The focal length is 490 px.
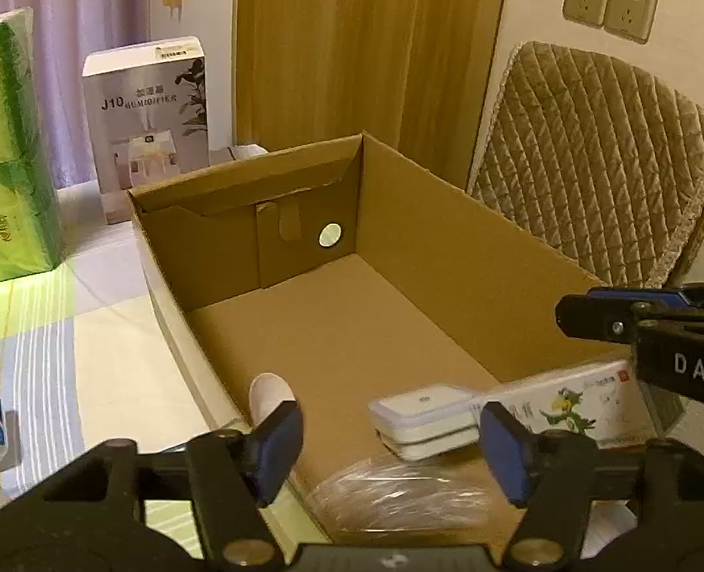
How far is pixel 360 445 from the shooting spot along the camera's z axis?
0.328 m

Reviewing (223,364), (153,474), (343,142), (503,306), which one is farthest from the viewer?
(343,142)

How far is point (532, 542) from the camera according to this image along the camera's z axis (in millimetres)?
60

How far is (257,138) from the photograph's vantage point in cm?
71.8

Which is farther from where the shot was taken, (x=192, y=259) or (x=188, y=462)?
(x=192, y=259)

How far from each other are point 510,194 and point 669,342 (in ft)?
2.452

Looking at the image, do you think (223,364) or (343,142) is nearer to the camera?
(223,364)

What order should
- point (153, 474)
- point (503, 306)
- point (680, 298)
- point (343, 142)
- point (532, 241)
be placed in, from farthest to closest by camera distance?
point (343, 142) > point (503, 306) > point (532, 241) > point (680, 298) > point (153, 474)

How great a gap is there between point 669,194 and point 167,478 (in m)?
0.686

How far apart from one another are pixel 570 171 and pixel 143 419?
687 millimetres

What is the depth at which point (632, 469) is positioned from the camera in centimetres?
8.0

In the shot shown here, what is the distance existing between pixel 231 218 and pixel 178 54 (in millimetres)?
221

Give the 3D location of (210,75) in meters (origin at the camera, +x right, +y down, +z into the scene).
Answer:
(-0.233, -0.338, 0.723)

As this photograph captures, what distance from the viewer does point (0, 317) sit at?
396 millimetres

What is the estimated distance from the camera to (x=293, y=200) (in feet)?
1.366

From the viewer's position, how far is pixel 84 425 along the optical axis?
322 millimetres

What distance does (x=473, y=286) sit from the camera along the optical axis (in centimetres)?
37.0

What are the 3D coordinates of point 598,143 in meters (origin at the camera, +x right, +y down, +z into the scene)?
(0.369, -0.218, 0.656)

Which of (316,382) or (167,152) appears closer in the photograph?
(316,382)

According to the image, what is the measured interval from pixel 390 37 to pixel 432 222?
19.29 inches

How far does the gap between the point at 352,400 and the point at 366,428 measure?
2.8cm

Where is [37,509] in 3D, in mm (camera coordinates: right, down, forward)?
(-52, 36, 62)

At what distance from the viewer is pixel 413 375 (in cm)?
38.3
